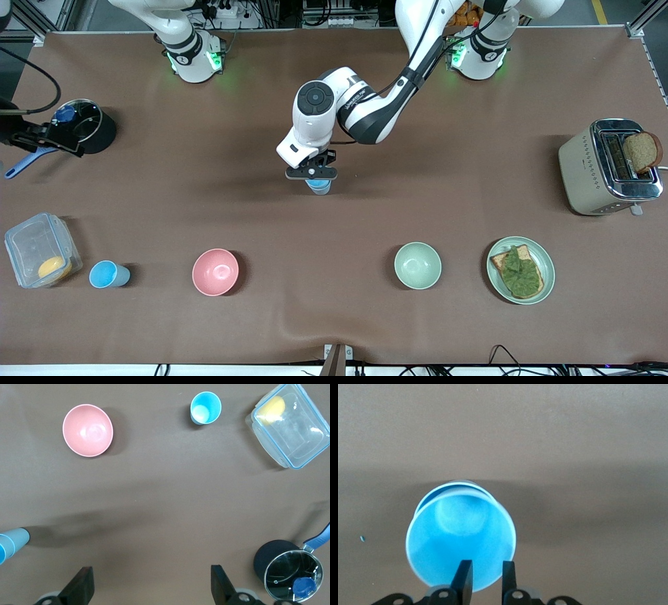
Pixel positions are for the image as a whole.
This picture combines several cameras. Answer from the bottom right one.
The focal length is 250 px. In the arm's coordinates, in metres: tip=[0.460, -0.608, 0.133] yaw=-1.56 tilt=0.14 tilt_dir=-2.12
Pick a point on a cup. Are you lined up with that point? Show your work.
Cup: at (461, 534)
Going straight down, the gripper lands at: (481, 533)
Offset right in the image: about -0.021 m
Offset up in the image: about -0.005 m
Image right, in the arm's axes = (cos(yaw), sin(yaw)) = (cos(-1.56), sin(-1.56)) = (0.011, -1.000)
Image up, in the arm's axes = (-sin(yaw), cos(yaw)) = (1.000, 0.011)
Move = offset right * image right + offset up * image up = -0.021 * (0.011, -1.000) + (-0.005) * (1.000, 0.011) = (-0.005, 0.021) m
New position = tip + move = (0.460, -0.608) + (-0.005, 0.021) = (0.455, -0.587) m
Distance to move = sqrt((-0.005)^2 + 0.021^2) = 0.022 m
Lined up (within 0.02 m)? 0.022 >= 0.02, so no
